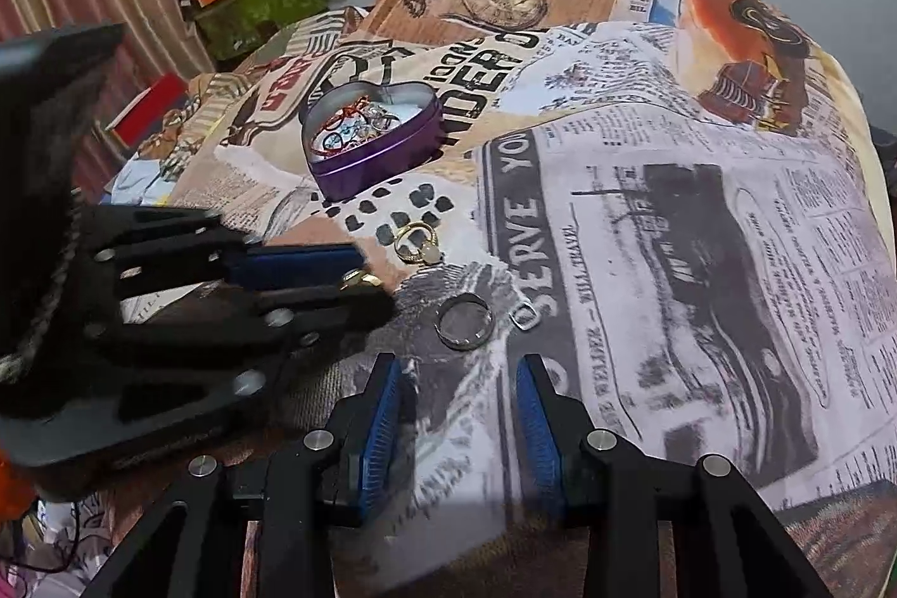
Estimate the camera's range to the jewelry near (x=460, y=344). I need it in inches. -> 5.4 inches
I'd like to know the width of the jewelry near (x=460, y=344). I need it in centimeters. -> 2.2 centimeters
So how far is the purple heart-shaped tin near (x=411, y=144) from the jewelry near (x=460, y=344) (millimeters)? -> 152 millimeters
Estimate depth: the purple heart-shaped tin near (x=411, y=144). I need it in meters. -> 0.241 meters
